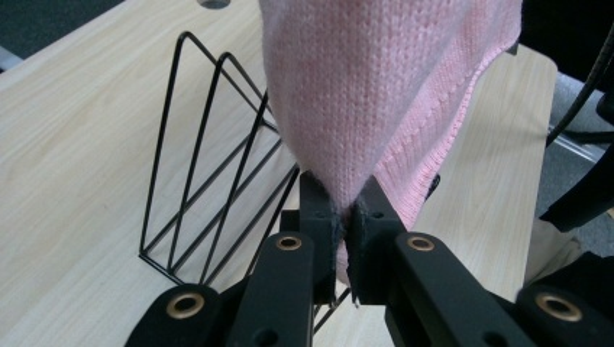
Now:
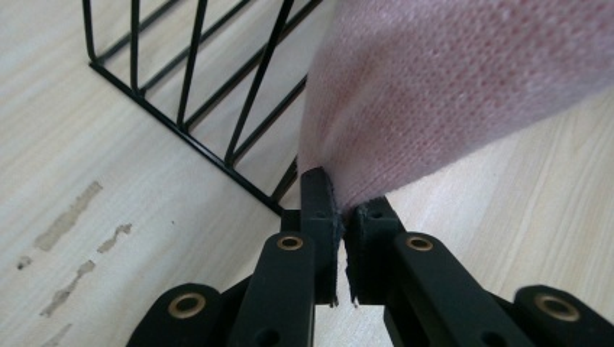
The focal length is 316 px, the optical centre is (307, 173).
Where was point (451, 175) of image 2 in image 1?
hidden
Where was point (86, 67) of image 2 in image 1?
[135, 257]
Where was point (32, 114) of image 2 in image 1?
[103, 295]
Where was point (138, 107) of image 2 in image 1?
[169, 281]
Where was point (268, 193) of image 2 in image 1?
hidden
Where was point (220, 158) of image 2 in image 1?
hidden
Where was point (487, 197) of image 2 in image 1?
hidden
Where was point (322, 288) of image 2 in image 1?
on the gripper
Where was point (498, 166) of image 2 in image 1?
hidden
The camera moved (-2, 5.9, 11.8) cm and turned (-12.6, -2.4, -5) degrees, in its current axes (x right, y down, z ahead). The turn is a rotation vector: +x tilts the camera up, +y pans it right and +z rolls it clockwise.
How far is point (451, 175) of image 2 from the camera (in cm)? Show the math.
Match in image 1: hidden, so can't triangulate
Depth ≈ 19.4 cm
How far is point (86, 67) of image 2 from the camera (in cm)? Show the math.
Match in image 1: (135, 257)
Lens distortion: small
With the camera's turn undone = (135, 257) rotated by (12.6, 2.4, 5) degrees = (153, 171)
Parallax in y = 171 - 67 = 104 px
Pixels from centre = 171 - 173 = -2 px
Depth = (focal length · move down - pixels from centre · move ahead) / parallax = (316 · 5.9 - (-2) · 11.8) / 104 = (1864.4 - (-23.6)) / 104 = 1888 / 104 = 18.2 cm
